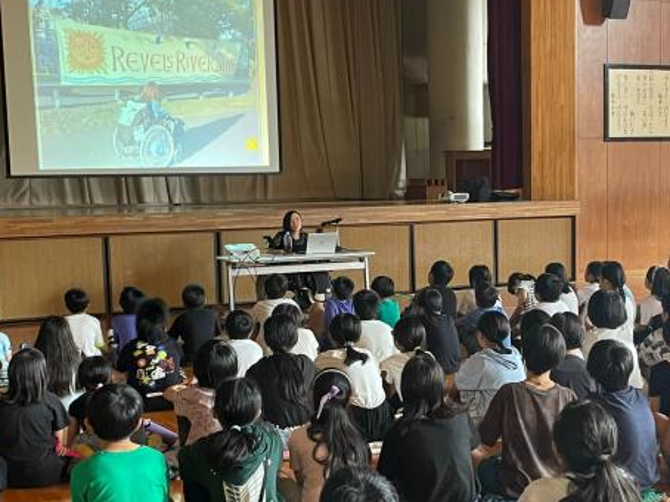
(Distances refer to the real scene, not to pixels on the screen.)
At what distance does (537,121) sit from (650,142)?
5.57ft

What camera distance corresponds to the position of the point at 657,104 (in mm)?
11823

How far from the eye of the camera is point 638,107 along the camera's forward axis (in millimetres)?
11713

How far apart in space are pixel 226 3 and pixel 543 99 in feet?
11.3

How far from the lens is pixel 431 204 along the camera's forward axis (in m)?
10.2

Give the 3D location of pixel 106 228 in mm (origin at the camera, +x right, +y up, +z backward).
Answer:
(-1859, 183, -8853)

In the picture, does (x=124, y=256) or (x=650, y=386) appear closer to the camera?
(x=650, y=386)

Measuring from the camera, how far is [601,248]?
11598mm

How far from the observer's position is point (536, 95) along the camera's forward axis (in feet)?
35.6

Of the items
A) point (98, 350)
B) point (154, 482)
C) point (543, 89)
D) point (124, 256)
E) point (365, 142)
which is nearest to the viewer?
point (154, 482)

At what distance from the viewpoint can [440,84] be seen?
518 inches

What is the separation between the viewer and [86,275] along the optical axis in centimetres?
884

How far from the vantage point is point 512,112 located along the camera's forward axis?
37.2 ft

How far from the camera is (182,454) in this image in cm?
378

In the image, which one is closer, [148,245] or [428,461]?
[428,461]

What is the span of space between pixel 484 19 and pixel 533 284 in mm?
6447

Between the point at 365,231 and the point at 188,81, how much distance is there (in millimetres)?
2785

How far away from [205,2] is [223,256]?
138 inches

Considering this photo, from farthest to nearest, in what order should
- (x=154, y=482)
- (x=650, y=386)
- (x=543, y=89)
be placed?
(x=543, y=89), (x=650, y=386), (x=154, y=482)

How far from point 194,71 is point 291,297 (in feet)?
12.2

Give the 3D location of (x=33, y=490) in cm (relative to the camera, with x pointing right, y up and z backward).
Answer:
(-138, -110, -494)

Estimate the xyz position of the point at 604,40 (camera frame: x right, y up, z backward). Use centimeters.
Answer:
(292, 228, -1148)

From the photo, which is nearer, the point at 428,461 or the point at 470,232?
the point at 428,461
